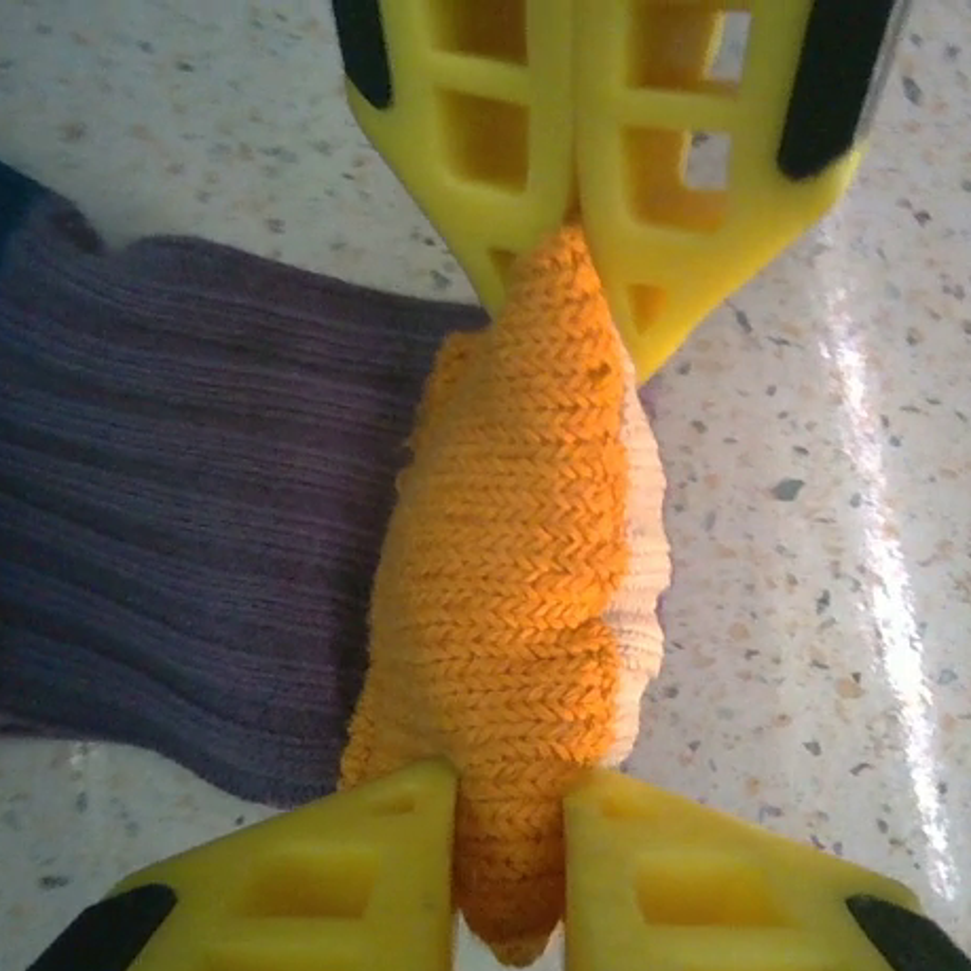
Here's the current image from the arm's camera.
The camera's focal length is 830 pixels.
Putting the navy sock near [138, 551] and the bunched orange cuff in a lunchbox without changing their sideways order in the image, on which side does the bunched orange cuff end up: right or left?
Answer: right
Turning the photo 90 degrees so its left edge becomes the bottom, would the navy sock near [138, 551] be below or above the gripper?
Answer: below
